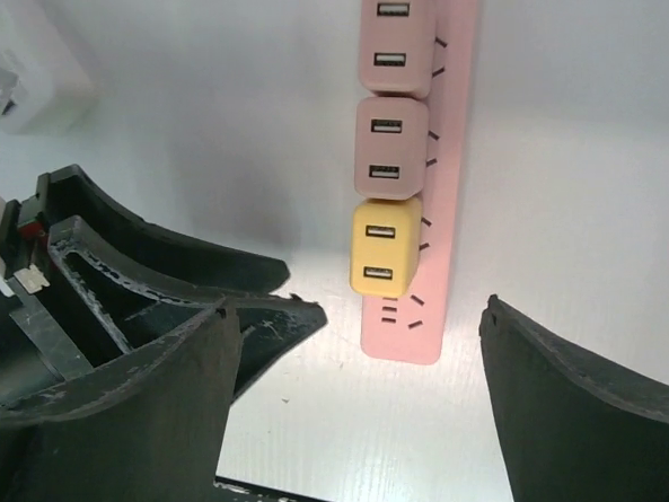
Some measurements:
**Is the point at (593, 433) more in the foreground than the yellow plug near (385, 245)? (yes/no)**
Yes

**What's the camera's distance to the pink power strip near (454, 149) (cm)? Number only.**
23

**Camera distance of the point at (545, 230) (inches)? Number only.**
10

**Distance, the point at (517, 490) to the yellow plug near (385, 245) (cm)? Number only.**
11

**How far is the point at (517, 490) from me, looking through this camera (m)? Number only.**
0.11

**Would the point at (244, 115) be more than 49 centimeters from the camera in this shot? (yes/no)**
No

